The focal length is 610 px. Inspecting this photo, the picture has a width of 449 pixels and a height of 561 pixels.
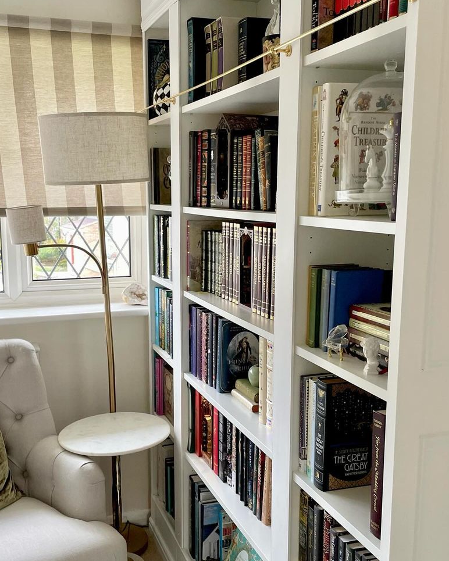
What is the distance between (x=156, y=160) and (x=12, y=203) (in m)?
0.63

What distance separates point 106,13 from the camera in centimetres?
259

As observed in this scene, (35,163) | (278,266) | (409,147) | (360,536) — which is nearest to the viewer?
(409,147)

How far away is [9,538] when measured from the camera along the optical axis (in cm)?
189

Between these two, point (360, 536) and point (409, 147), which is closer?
point (409, 147)

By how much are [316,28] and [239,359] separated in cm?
110

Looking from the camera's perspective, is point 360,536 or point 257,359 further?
point 257,359

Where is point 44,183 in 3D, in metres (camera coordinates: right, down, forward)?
(-0.76, -0.41, 2.53)

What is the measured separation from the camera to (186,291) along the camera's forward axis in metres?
2.21

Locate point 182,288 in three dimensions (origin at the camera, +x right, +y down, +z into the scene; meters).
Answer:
(-0.15, 0.03, 2.21)

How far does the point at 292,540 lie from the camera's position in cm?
151

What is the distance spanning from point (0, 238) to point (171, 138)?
963 mm

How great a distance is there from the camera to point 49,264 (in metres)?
2.80

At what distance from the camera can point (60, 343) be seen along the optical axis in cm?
263

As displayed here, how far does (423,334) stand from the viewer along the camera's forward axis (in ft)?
3.60

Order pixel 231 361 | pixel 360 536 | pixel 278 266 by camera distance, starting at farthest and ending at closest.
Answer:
pixel 231 361 → pixel 278 266 → pixel 360 536

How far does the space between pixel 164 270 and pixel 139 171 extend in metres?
0.54

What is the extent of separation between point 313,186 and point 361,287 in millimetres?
248

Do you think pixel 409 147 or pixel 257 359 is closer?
pixel 409 147

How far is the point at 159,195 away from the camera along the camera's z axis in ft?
8.42

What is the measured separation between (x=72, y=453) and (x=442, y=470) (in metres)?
1.42

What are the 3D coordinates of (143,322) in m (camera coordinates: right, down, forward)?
(-0.37, 0.19, 2.76)

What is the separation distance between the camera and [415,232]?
3.47 ft
